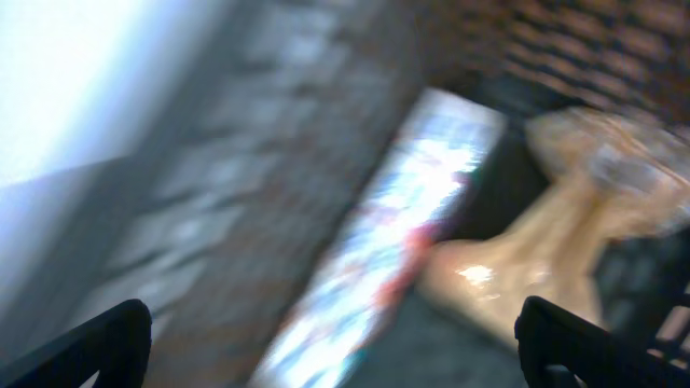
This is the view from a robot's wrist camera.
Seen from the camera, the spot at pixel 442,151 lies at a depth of 0.304 meters.
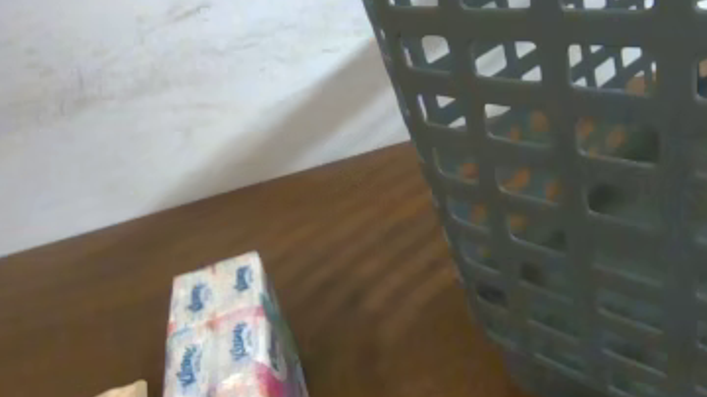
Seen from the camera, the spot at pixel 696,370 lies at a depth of 0.211 meters.
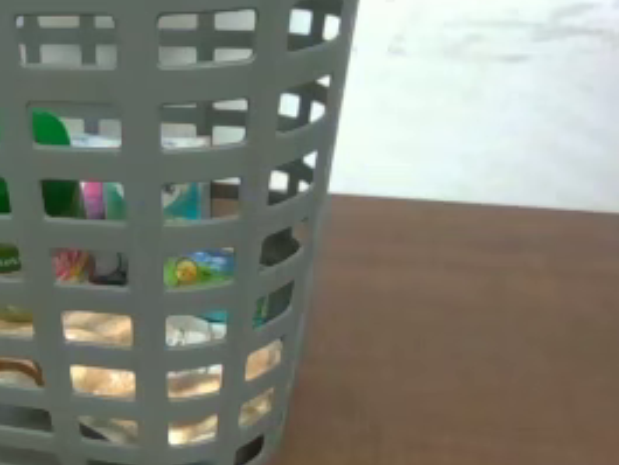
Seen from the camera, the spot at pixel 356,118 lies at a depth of 0.610 meters.
